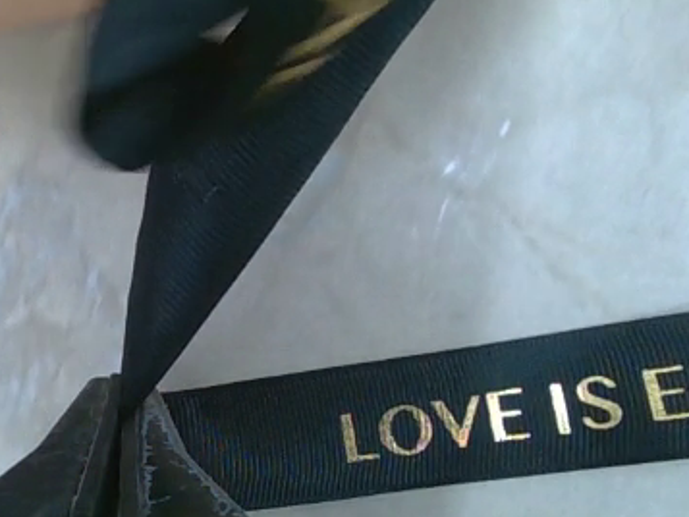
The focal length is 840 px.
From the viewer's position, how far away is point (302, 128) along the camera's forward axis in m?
0.134

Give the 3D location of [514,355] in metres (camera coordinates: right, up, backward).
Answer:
(0.031, -0.018, -0.166)

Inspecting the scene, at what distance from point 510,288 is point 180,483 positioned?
90 millimetres

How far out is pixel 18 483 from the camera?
0.291ft

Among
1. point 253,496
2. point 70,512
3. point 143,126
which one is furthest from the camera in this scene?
point 253,496

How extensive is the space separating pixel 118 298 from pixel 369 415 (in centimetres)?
5.5

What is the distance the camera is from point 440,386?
0.543ft

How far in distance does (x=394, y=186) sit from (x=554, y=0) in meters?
0.045

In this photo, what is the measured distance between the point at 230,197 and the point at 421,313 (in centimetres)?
5.0

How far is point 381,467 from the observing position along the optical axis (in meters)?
0.165

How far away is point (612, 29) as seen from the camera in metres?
0.168

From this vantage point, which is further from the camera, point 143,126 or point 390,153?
point 390,153

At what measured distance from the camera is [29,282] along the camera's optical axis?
0.550 ft

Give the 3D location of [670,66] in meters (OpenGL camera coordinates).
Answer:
(0.058, 0.035, -0.167)

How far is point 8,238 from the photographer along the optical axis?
168 millimetres

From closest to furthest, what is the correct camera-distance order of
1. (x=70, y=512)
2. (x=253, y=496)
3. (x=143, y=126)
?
(x=70, y=512)
(x=143, y=126)
(x=253, y=496)

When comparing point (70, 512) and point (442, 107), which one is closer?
point (70, 512)

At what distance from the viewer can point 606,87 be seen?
0.167 metres

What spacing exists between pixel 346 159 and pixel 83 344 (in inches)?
2.58

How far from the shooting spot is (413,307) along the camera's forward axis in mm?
167

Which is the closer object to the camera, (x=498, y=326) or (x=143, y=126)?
(x=143, y=126)

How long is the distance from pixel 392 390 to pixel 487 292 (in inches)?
1.01

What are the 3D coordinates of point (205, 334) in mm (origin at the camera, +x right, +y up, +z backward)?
(-28, -15, -167)
